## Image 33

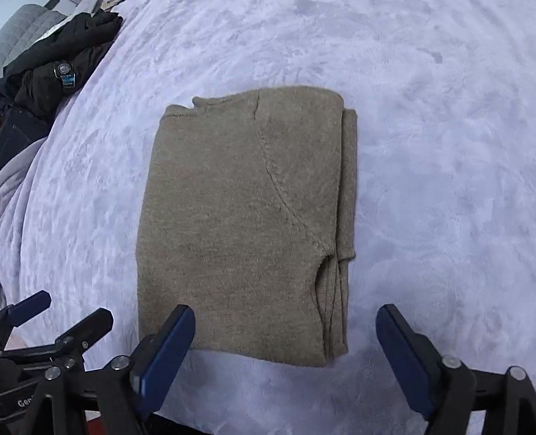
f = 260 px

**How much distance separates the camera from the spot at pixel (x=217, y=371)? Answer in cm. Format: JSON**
{"estimate_cm": 23.2}

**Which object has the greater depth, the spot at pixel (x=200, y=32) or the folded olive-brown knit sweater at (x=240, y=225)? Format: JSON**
{"estimate": "spot at pixel (x=200, y=32)"}

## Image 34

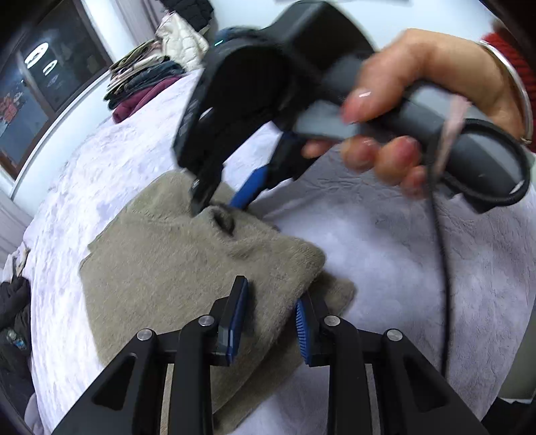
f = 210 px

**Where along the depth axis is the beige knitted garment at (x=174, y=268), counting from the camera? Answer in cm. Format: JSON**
{"estimate_cm": 14.9}

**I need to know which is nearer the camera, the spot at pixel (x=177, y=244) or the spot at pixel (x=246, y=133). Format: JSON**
{"estimate": "spot at pixel (x=246, y=133)"}

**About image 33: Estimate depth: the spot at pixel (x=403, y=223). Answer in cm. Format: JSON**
{"estimate_cm": 20.1}

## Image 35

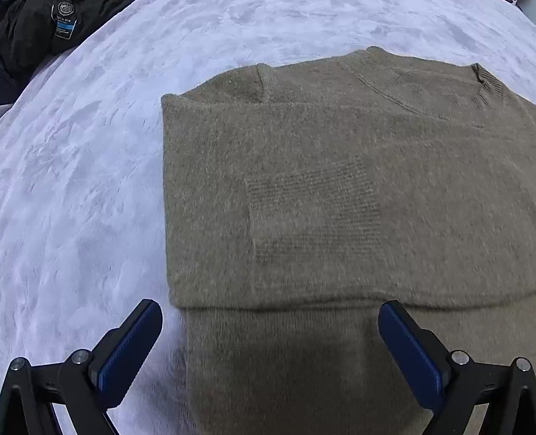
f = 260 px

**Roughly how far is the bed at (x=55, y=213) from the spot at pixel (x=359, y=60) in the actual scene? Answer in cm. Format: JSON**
{"estimate_cm": 30.4}

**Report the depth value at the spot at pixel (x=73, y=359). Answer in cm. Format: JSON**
{"estimate_cm": 6.6}

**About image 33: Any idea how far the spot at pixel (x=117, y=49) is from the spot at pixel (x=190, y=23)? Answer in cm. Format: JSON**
{"estimate_cm": 25.7}

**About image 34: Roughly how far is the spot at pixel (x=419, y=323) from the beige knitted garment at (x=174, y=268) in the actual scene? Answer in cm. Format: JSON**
{"estimate_cm": 19.0}

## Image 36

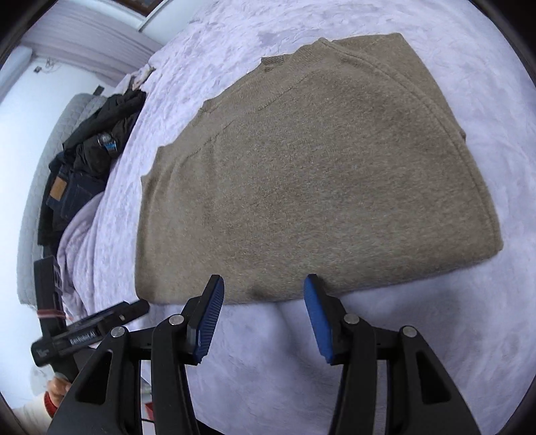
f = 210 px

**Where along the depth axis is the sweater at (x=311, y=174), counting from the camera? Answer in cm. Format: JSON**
{"estimate_cm": 15.6}

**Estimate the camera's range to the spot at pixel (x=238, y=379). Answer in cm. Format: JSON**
{"estimate_cm": 16.4}

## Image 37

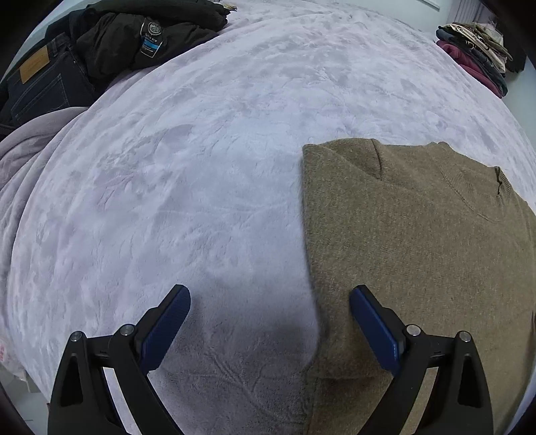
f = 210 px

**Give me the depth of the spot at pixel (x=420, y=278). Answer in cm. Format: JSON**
{"estimate_cm": 11.5}

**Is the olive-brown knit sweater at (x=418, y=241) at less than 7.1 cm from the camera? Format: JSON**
{"estimate": false}

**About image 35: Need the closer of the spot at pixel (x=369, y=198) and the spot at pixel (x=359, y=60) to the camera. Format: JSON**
{"estimate": "spot at pixel (x=369, y=198)"}

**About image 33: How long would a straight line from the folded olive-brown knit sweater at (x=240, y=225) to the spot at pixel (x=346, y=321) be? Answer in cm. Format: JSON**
{"estimate_cm": 12.2}

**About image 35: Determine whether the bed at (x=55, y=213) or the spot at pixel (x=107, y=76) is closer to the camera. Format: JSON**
{"estimate": "bed at (x=55, y=213)"}

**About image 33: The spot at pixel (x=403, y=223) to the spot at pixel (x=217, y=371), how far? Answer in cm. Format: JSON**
{"estimate_cm": 22.9}

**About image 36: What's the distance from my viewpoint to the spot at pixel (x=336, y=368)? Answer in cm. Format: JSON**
{"estimate_cm": 11.8}

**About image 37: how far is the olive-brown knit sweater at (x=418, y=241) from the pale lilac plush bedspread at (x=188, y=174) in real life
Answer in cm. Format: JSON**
{"estimate_cm": 19.7}

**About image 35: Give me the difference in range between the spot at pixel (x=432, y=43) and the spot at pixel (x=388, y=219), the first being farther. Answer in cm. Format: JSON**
{"estimate_cm": 5.4}

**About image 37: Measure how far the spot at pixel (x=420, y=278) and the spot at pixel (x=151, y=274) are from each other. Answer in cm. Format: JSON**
{"estimate_cm": 20.0}

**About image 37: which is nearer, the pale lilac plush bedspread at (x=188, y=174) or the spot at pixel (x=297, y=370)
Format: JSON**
{"estimate": "spot at pixel (x=297, y=370)"}

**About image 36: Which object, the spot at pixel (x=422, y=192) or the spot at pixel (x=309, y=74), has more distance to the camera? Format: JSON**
{"estimate": "spot at pixel (x=309, y=74)"}

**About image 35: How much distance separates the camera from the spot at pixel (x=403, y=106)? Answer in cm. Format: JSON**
{"estimate_cm": 16.4}

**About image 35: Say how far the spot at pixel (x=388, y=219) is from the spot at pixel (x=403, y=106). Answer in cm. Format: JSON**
{"estimate_cm": 9.7}

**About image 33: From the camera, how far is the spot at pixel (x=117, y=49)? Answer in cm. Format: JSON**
{"estimate_cm": 49.0}

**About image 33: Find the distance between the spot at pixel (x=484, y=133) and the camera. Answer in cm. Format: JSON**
{"estimate_cm": 18.6}

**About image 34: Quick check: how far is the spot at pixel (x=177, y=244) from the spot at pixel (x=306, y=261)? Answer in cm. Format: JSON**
{"estimate_cm": 10.8}

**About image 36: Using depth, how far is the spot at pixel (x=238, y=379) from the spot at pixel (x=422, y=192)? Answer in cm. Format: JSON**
{"estimate_cm": 22.6}

